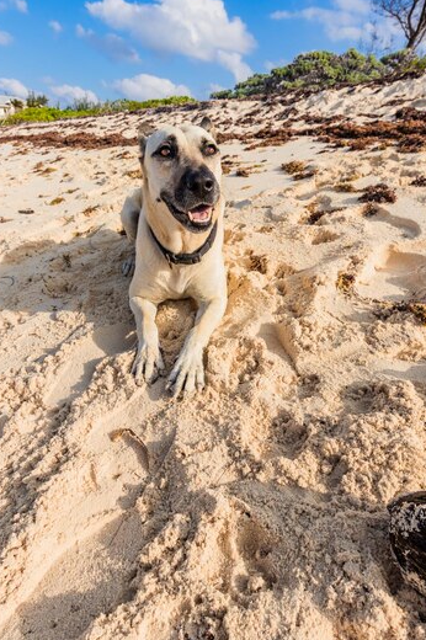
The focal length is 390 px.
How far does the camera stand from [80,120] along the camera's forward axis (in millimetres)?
23676

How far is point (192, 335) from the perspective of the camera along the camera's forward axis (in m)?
2.77

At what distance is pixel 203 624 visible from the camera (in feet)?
4.48

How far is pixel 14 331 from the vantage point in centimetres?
347

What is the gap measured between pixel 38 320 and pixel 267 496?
2671 mm

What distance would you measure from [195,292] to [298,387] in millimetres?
1161

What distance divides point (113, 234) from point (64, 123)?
72.6ft

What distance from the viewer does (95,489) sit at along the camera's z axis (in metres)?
2.00

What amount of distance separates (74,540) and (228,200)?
4940 millimetres

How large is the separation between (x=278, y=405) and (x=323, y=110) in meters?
13.3

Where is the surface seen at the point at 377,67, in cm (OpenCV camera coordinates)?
(892, -1374, 2059)

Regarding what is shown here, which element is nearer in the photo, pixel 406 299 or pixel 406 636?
pixel 406 636

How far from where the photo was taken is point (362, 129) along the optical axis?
8.71m

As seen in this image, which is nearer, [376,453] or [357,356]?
[376,453]

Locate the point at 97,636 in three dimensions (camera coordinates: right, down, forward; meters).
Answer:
(-0.38, 1.05, 1.35)

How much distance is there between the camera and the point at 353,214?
434cm

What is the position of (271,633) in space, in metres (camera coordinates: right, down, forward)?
(0.19, 1.01, 1.30)

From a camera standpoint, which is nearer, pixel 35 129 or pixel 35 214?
pixel 35 214

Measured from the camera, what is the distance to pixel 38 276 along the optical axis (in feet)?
14.3

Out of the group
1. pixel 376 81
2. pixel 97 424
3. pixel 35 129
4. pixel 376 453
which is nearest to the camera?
pixel 376 453

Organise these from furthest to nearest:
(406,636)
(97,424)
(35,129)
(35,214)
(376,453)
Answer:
(35,129) > (35,214) > (97,424) > (376,453) > (406,636)

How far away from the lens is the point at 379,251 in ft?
11.7

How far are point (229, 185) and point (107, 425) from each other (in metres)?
5.44
